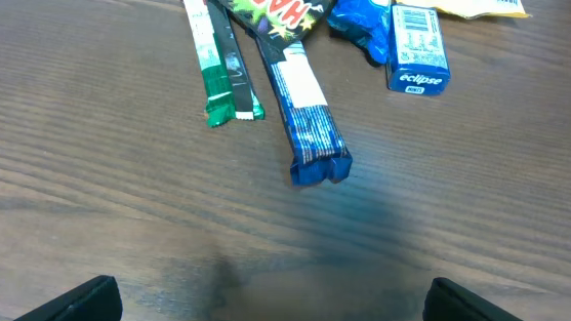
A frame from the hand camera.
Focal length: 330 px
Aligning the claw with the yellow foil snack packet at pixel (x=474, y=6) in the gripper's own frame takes 6.8 inches right and 3.1 inches up.
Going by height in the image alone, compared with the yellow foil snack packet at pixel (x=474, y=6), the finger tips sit lower.
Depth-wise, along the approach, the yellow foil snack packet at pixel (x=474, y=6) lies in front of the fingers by 9.5 inches.
